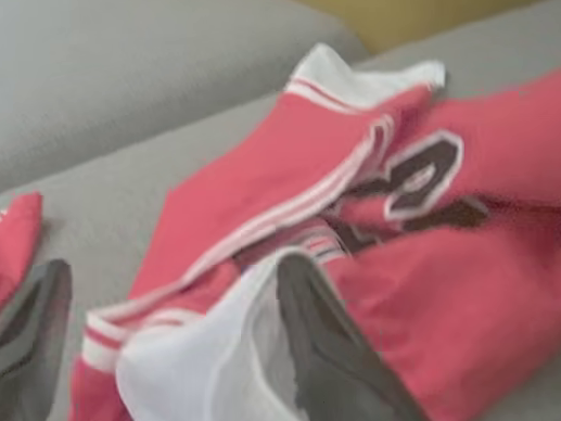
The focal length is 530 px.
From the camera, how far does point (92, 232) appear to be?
0.298 metres

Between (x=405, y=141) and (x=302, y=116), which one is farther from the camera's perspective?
(x=302, y=116)

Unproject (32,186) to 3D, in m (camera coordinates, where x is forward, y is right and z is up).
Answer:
(0.372, -0.185, 0.019)

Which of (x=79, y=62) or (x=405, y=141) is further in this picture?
(x=79, y=62)

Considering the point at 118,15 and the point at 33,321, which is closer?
the point at 33,321

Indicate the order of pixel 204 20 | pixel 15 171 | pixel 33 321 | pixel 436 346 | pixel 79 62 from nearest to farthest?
pixel 33 321, pixel 436 346, pixel 15 171, pixel 79 62, pixel 204 20

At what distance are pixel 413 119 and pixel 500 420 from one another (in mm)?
142

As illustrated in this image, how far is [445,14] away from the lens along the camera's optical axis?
66.3 cm

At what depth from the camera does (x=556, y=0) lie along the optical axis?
0.552 m

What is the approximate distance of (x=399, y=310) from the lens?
208 mm

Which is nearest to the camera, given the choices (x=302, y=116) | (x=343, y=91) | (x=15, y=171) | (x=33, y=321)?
(x=33, y=321)

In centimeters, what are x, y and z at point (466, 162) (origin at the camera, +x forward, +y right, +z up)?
(21.4, 6.7, 1.8)

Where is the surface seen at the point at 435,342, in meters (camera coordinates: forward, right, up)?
(0.199, 0.053, -0.047)

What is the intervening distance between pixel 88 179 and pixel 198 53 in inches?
12.25

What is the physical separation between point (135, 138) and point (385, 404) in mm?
532

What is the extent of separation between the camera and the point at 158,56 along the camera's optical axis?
620 millimetres

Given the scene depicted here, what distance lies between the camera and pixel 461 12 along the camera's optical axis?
662mm

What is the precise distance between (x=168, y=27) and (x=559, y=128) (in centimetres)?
57.8

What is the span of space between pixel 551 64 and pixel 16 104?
1.650ft

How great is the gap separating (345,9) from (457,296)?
635 mm

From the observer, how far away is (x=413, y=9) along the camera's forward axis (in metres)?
0.672

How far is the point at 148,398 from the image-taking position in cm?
14.4

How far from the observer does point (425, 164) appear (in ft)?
0.763
